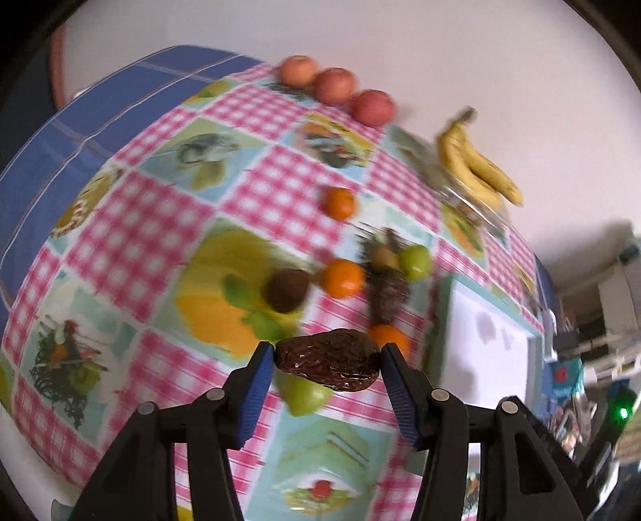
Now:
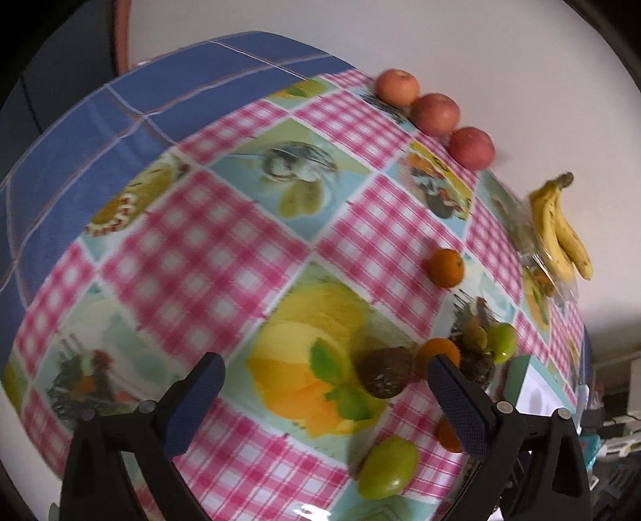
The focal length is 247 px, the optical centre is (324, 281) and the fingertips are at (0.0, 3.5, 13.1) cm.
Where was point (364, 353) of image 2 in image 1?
[268, 280]
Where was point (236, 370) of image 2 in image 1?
[167, 308]
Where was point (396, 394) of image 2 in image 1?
[302, 309]
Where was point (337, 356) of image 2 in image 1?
[245, 286]
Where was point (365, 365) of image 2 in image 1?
[269, 289]
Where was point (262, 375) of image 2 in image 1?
[187, 309]
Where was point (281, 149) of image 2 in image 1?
[191, 142]
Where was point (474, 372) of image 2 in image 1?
[383, 286]
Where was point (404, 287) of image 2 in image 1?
[302, 226]
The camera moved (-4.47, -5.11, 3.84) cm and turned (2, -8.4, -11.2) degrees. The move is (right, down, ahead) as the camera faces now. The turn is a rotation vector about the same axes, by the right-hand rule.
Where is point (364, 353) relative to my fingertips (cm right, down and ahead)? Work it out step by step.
Same point in image 1: (268, 280)
Lens distortion: small
Corrected for the turn = (268, 280) rotated by (-2, 8.4, 11.2) degrees = (305, 281)
Shift in y = 281 − 353 = -72 px
Pixels from centre = 281 − 281 = 0 px
Depth = (focal length × move down − pixels from centre × move ahead) / shift = (247 × (-5.11) − 0 × 3.84) / (-72) = (-1262.17 − 0) / (-72) = -1262.17 / (-72) = 17.5 cm
Right of the camera ≈ 3.0 cm
Down from the camera ≈ 5.3 cm
From the fingertips = (right, down, depth) − fingertips = (3.0, 5.3, 17.5) − (0.0, 3.5, 13.1) = (3.0, 1.8, 4.4) cm
Between the fingers? no
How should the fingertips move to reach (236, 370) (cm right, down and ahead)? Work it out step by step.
Same point in image 1: (167, 308)
Lens distortion: too large to triangulate
Depth ≈ 14.3 cm
Right of the camera ≈ -5.6 cm
Down from the camera ≈ 5.6 cm
From the fingertips = (right, down, depth) − fingertips = (-5.6, 5.6, 14.3) − (0.0, 3.5, 13.1) = (-5.6, 2.1, 1.2) cm
Between the fingers? no
